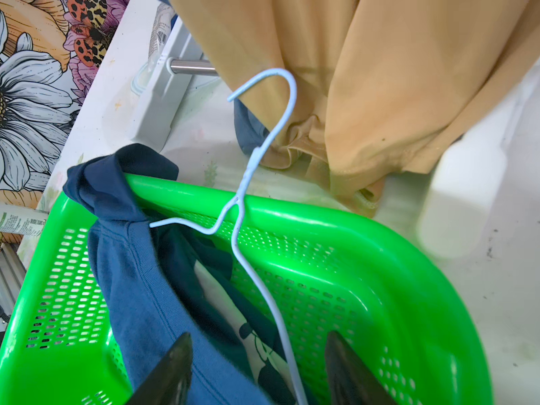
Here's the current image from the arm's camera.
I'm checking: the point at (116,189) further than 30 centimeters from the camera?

nope

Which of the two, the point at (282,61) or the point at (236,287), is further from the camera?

The point at (236,287), it's more distant.

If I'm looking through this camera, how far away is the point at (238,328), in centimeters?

It's 18.0 centimeters away.

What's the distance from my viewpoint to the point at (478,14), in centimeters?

12.8 centimeters, roughly.

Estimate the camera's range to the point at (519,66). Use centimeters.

Maybe 13.0 centimeters.

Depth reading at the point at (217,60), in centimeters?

The camera is 13.8 centimeters from the point at (217,60).

